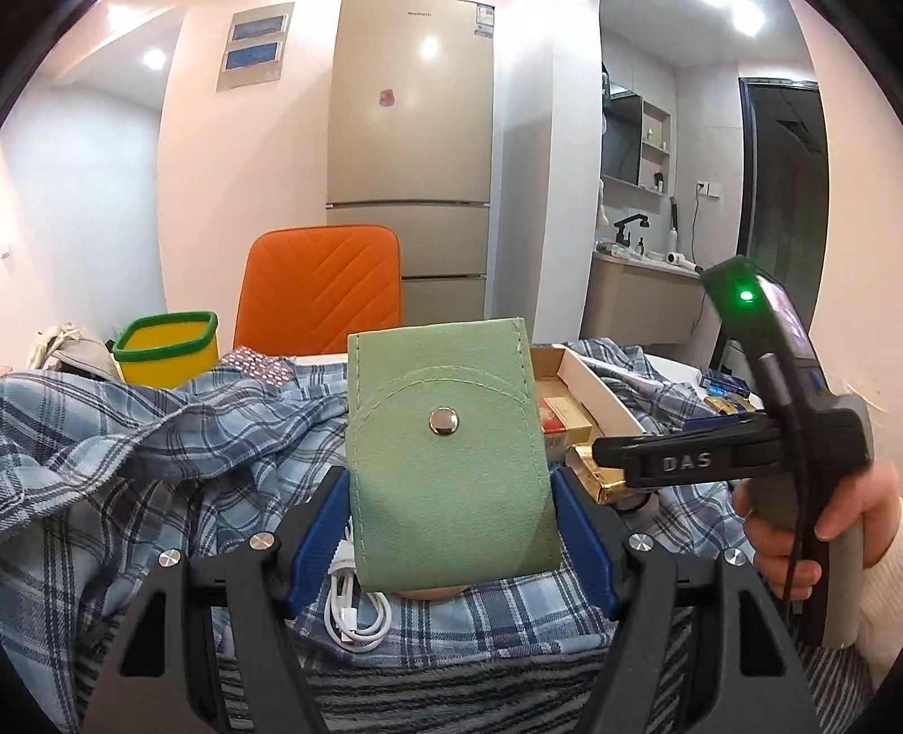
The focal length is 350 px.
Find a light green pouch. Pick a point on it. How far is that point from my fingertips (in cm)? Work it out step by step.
Where the fingertips would meet: pixel (450, 471), depth ~ 13.1 cm
Light green pouch: pixel (459, 508), depth ~ 10.8 cm
Forward = object depth - fingertip depth = 10.8 - 13.1 = -2.3 cm
Right of the fingertips ~ 0.3 cm
Down from the fingertips ~ 0.7 cm
Distance = sqrt(forward**2 + right**2 + down**2) = sqrt((-2.3)**2 + 0.3**2 + 0.7**2) = 2.4 cm
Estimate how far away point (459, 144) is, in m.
0.909
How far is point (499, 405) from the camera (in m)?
0.118
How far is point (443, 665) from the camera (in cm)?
11.7
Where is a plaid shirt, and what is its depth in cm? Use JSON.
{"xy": [189, 442], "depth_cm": 19.1}
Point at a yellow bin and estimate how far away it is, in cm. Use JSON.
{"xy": [164, 350], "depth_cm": 27.9}
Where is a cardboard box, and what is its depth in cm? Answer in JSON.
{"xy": [559, 373], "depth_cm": 43.7}
